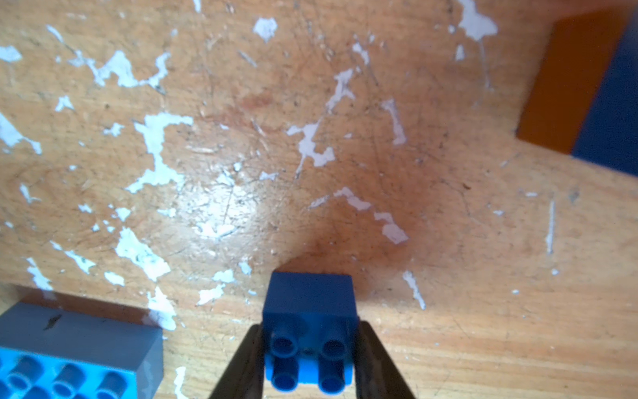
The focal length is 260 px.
(1) Between the surface at (149, 281) and the brown brick at pixel (569, 83), which is nearer the lens?
A: the brown brick at pixel (569, 83)
B: the surface at (149, 281)
Solution: A
(2) At what distance from the camera does the small blue brick at pixel (310, 340) appear?
A: 9.1 centimetres
B: 31.1 centimetres
C: 57.5 centimetres
D: 16.8 centimetres
Solution: A
(3) In this picture, how far from the camera is the surface at (382, 96)?
A: 8.1 centimetres
B: 15.1 centimetres
Solution: A
(4) Check if the surface at (557, 374) is closer to camera than the surface at (354, 353).
A: No
B: Yes
Solution: A
(5) What's the camera's distance to the surface at (310, 382)?
A: 5.6 centimetres
B: 9.7 centimetres
Solution: B
(6) How far is the surface at (569, 19) from where the picture was taken?
A: 2.6 centimetres
B: 4.4 centimetres
C: 7.2 centimetres
D: 11.8 centimetres
Solution: C
(7) From the surface at (310, 382), how far is the small blue brick at pixel (310, 340)?
A: 3.3 centimetres
B: 1.7 centimetres
C: 6.4 centimetres
Solution: B
(8) I need the actual distance from the brown brick at pixel (569, 83) to the surface at (569, 19), not the on-screen one.
A: 3.0 centimetres
B: 1.9 centimetres
Solution: B
